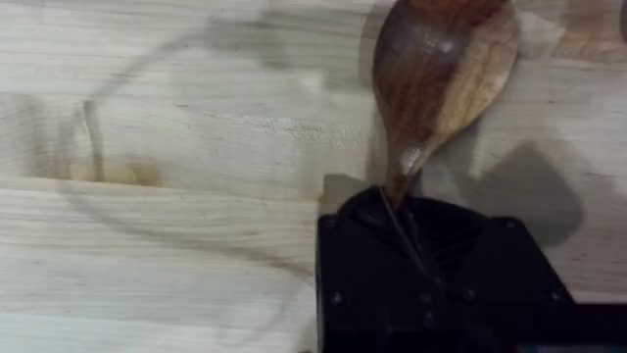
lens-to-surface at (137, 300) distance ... 8.9 inches
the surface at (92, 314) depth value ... 9.0 inches
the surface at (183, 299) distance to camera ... 8.8 inches
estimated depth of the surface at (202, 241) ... 8.5 inches
